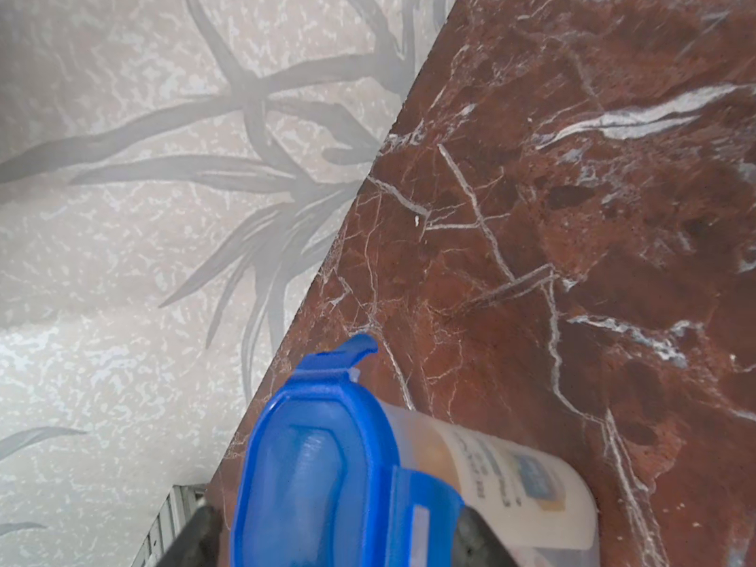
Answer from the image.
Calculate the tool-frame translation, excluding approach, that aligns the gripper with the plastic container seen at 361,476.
8 millimetres right / 27 millimetres down.
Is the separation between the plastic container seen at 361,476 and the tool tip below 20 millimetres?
No.
